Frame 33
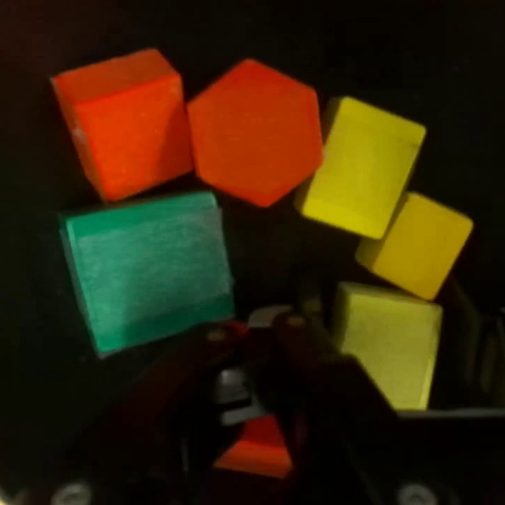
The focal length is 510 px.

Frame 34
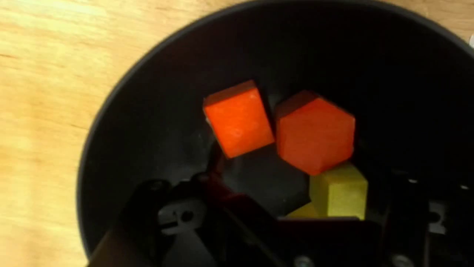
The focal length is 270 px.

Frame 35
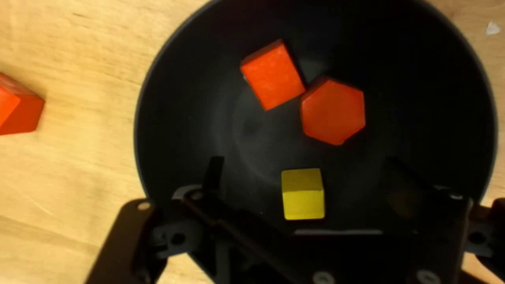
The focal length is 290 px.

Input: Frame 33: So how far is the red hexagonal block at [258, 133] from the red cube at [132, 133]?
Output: 3.1 cm
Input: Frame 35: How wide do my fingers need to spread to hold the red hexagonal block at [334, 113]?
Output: 4.0 cm, roughly.
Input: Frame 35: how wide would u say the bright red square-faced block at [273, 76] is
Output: roughly 2.8 cm
